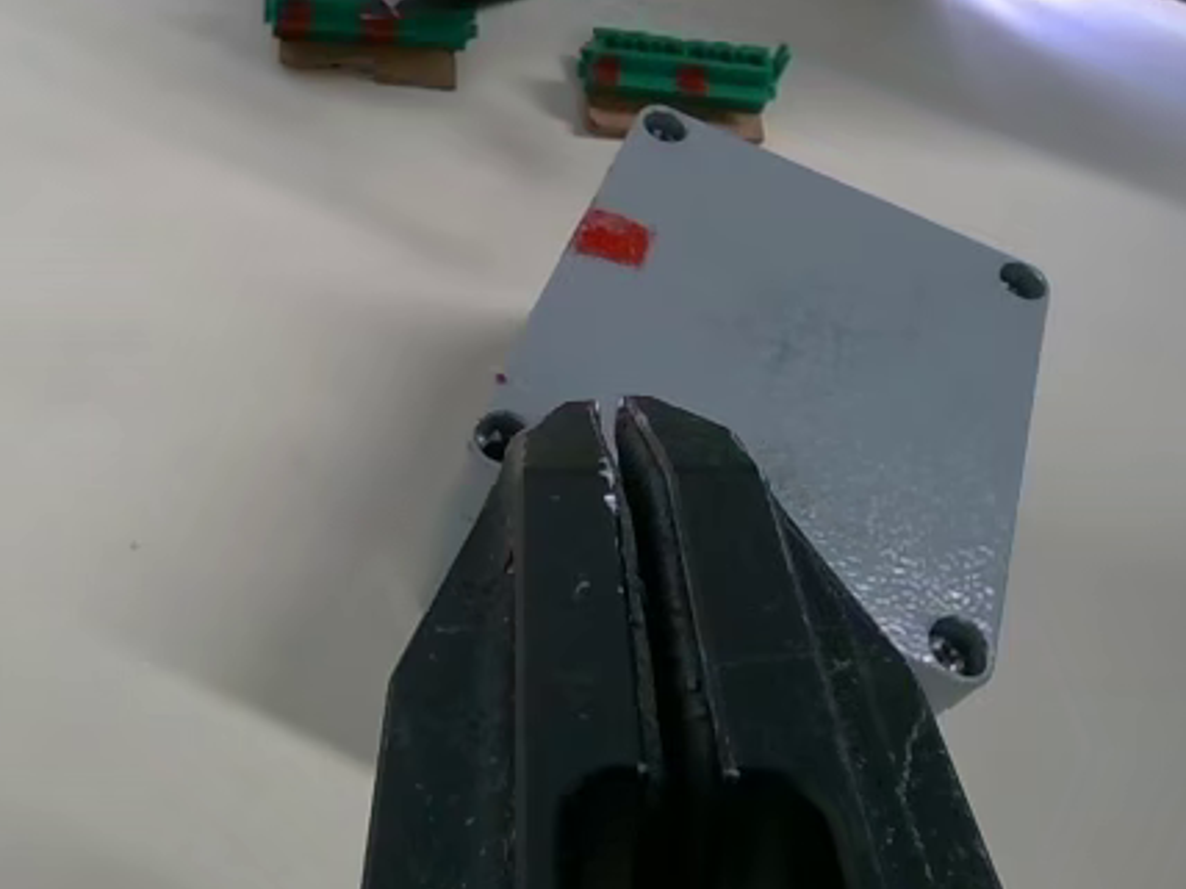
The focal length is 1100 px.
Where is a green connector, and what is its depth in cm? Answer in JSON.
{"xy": [644, 67], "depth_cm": 25.3}
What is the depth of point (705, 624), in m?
0.064
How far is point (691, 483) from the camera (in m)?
0.076
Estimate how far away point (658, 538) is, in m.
0.073
